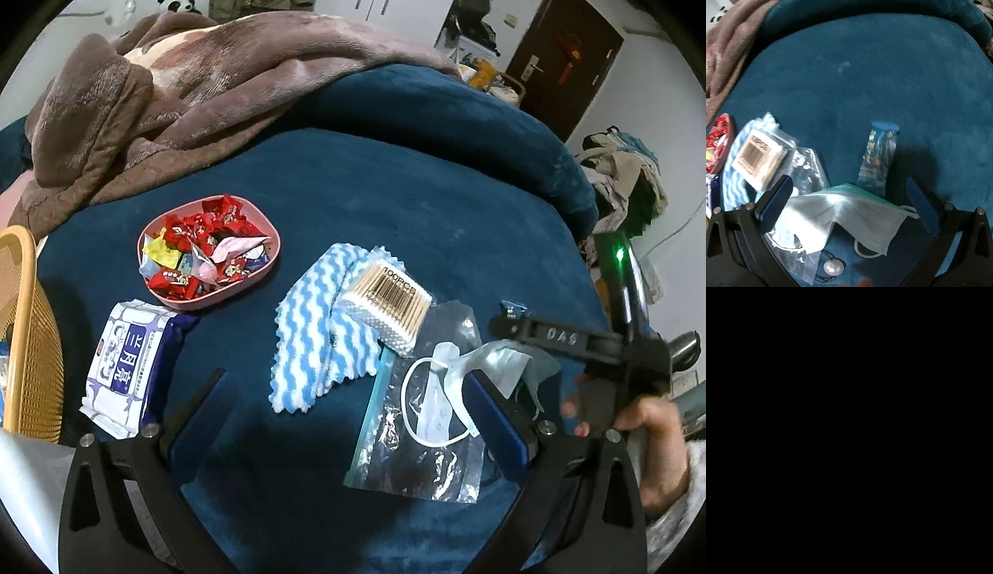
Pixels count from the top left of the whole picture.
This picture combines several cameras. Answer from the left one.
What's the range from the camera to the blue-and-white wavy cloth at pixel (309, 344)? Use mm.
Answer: 186
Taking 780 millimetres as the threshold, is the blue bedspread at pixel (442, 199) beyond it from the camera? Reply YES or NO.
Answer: NO
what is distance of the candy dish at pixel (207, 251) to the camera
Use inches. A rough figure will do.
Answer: 9
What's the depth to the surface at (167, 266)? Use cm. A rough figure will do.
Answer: 20
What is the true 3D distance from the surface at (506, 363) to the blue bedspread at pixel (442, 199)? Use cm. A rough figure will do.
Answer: 30
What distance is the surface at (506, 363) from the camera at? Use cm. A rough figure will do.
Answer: 21
